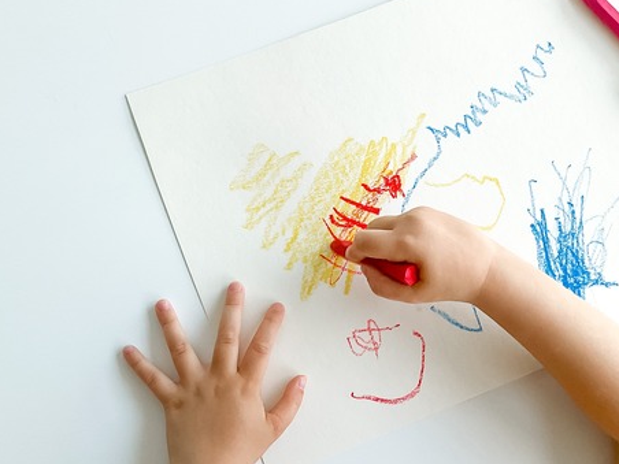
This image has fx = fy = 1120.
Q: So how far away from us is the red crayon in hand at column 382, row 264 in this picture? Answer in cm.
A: Approximately 62.0 cm.
